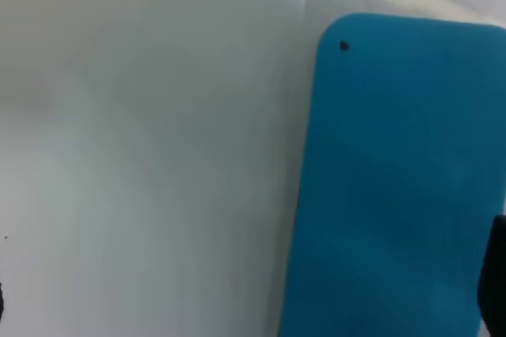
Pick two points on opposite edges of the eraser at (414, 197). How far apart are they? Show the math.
Actual size ≈ 4.6 cm
Edge pixels: (301, 182), (502, 210)
Apparent size = sqrt((502 - 301)^2 + (210 - 182)^2) = 203 px
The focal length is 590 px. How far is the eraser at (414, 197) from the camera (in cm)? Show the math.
Depth = focal length * actual size / apparent size = 590 * 4.6 / 203 = 13.4 cm
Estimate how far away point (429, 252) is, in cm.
13.8
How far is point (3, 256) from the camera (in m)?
0.18
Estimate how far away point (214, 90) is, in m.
0.16
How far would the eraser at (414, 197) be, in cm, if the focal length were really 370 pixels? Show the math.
Depth = focal length * actual size / apparent size = 370 * 4.6 / 203 = 8.4 cm
